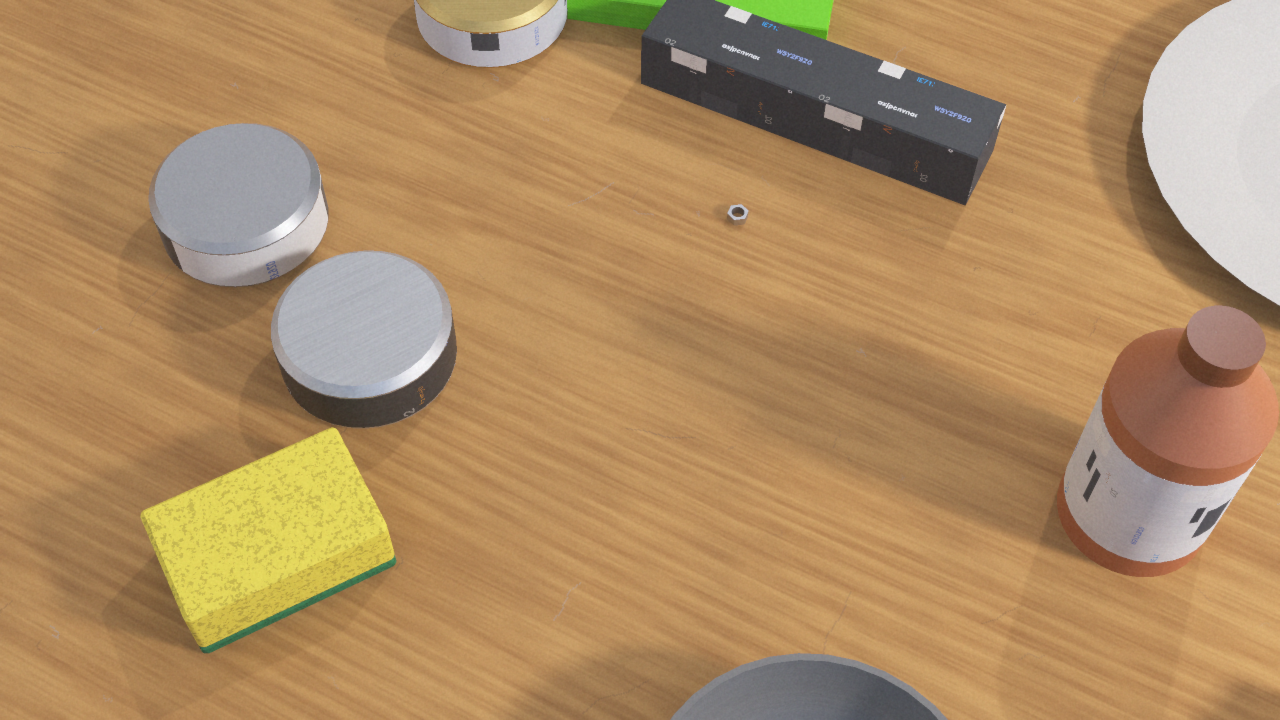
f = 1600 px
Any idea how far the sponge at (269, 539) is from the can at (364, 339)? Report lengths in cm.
10.9

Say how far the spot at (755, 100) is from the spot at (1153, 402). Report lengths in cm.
29.7

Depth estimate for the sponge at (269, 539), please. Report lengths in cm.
68.3

